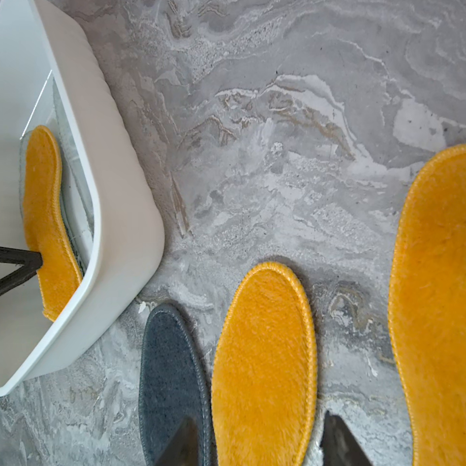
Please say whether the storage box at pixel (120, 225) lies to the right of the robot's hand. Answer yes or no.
No.

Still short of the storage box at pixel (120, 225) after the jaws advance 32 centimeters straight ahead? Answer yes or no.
No.

